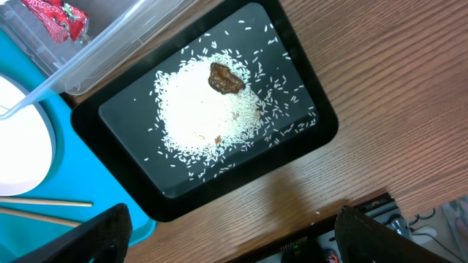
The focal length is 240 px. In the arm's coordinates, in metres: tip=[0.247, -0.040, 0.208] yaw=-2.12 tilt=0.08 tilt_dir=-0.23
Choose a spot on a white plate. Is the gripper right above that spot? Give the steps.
White plate: at (26, 131)
Where the gripper would land: (237, 98)
Offset right in the picture ≈ -0.288 m
Offset up in the picture ≈ -0.051 m
Picture right, in the arm's axes = (cos(yaw), sin(yaw)) = (cos(-2.12), sin(-2.12)) = (-0.522, -0.853)
Picture up, in the arm's axes = (-sin(yaw), cos(yaw)) = (0.853, -0.522)
Move = offset right × picture right + offset up × picture up = -0.288 × (-0.522, -0.853) + (-0.051) × (0.853, -0.522) = (0.107, 0.272) m
Target = tip + move = (0.247, -0.040) + (0.107, 0.272) = (0.354, 0.232) m
Distance to move = √(0.107² + 0.272²) = 0.292 m
Lined up (within 0.02 m)? 0.292 ≥ 0.02, so no
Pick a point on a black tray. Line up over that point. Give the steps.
Black tray: at (168, 200)
Where the gripper would land: (237, 98)
Offset right in the picture ≈ -0.099 m
Offset up in the picture ≈ -0.154 m
Picture right, in the arm's axes = (cos(yaw), sin(yaw)) = (cos(-2.12), sin(-2.12)) = (-0.522, -0.853)
Picture up, in the arm's axes = (-sin(yaw), cos(yaw)) = (0.853, -0.522)
Move = offset right × picture right + offset up × picture up = -0.099 × (-0.522, -0.853) + (-0.154) × (0.853, -0.522) = (-0.080, 0.165) m
Target = tip + move = (0.247, -0.040) + (-0.080, 0.165) = (0.167, 0.125) m
Distance to move = √((-0.080)² + 0.165²) = 0.183 m
Lined up before the move (within 0.02 m)? 0.183 ≥ 0.02, so no
